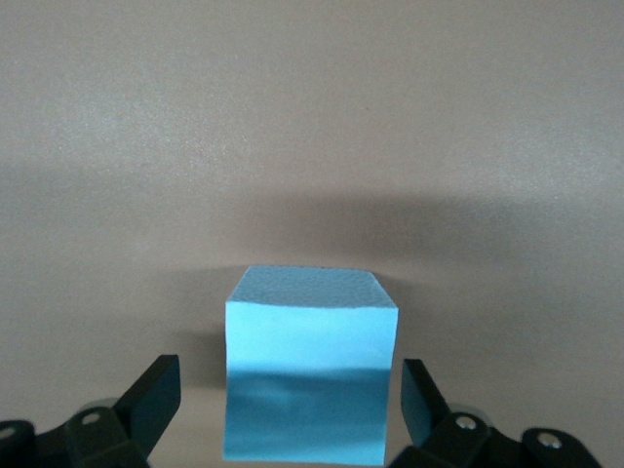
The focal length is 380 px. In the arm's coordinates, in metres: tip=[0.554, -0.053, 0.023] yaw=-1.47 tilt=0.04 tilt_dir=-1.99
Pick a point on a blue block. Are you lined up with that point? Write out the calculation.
Blue block: at (310, 331)
Spot straight below the gripper: (291, 381)
Gap right in the picture ~ 0.008 m
Gap up in the picture ~ 0.036 m
Picture right, in the arm's axes = (cos(yaw), sin(yaw)) = (cos(-1.47), sin(-1.47)) = (0.101, -0.995)
Picture up, in the arm's axes = (-sin(yaw), cos(yaw)) = (0.995, 0.101)
Move = gap right * picture right + gap up * picture up = 0.008 * (0.101, -0.995) + 0.036 * (0.995, 0.101) = (0.037, -0.004) m
Target = tip + move = (0.554, -0.053) + (0.037, -0.004) = (0.591, -0.057) m
Length of the move = sqrt(0.037**2 + (-0.004)**2) = 0.037 m
Lined up (within 0.02 m)? 0.037 >= 0.02, so no
